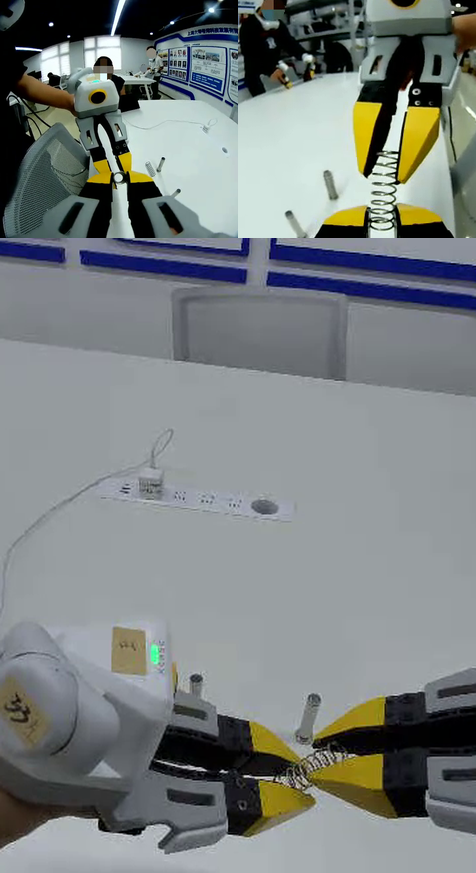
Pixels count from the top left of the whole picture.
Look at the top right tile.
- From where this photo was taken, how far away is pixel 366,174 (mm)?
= 108
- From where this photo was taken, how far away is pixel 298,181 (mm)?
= 342
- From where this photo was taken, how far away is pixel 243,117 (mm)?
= 765
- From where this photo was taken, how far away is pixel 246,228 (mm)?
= 225
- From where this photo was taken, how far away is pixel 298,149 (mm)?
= 464
